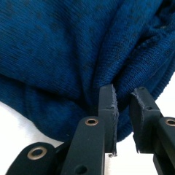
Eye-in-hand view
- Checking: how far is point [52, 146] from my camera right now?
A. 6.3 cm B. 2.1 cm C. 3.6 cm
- A
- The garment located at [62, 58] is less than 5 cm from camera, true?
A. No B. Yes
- A
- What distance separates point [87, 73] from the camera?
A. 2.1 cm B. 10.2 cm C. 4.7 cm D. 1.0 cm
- B
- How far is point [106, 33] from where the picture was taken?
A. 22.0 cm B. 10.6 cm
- B
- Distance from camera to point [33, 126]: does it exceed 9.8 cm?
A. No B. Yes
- B
